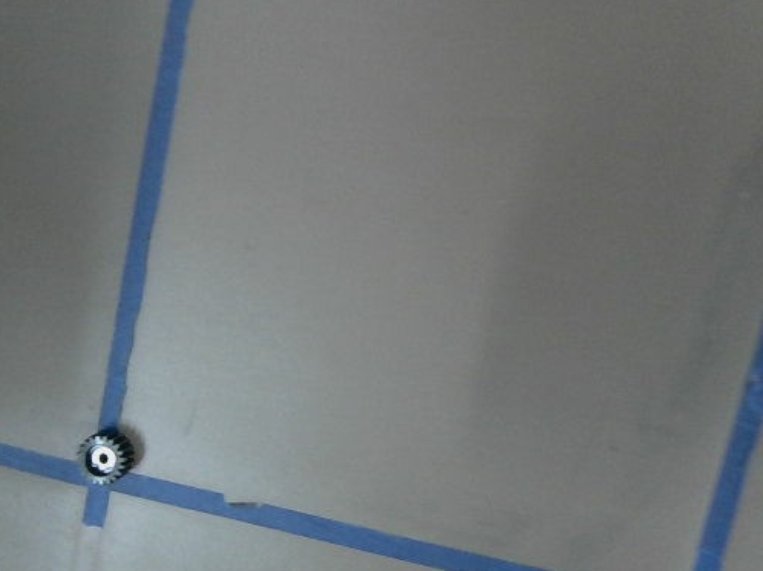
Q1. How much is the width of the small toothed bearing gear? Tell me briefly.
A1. About 2.2 cm.

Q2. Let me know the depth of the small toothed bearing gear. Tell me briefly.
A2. 30.1 cm or so.

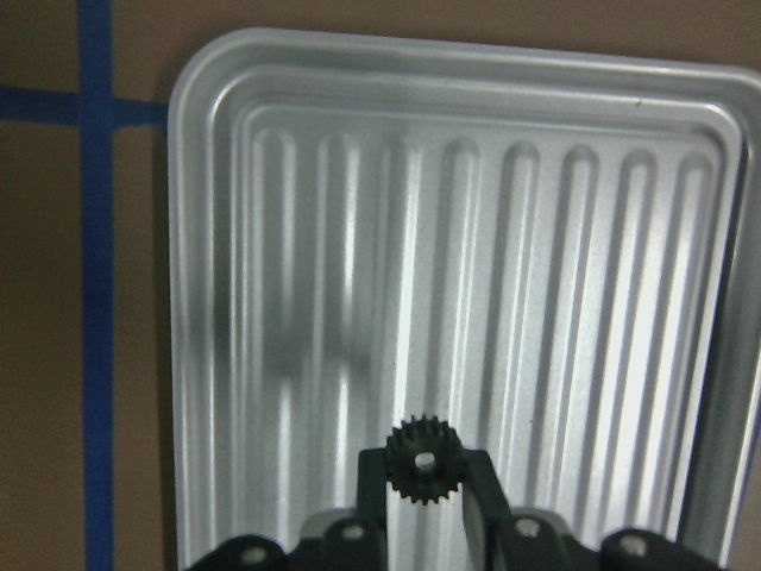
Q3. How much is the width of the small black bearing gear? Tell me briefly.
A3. About 2.1 cm.

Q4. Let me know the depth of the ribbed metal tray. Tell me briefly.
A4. 18.9 cm or so.

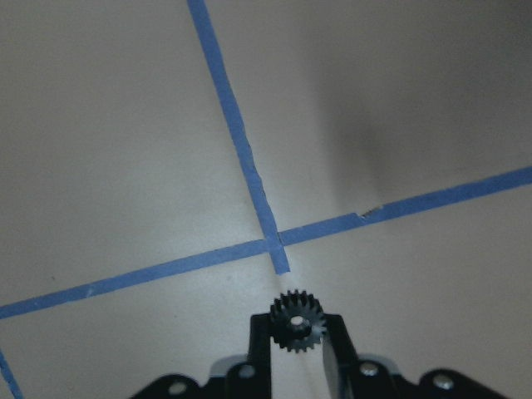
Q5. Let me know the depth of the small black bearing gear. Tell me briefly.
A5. 14.8 cm or so.

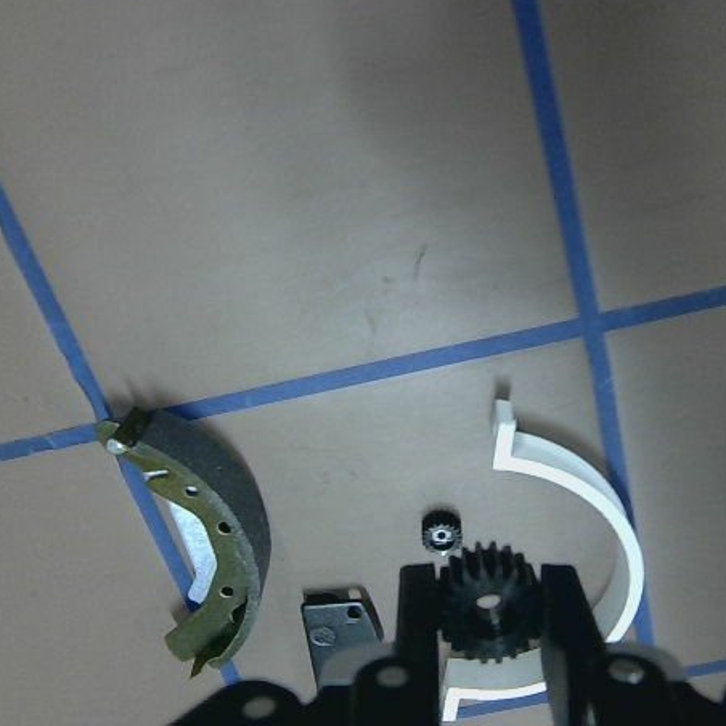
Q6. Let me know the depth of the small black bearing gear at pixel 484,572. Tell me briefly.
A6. 15.0 cm or so.

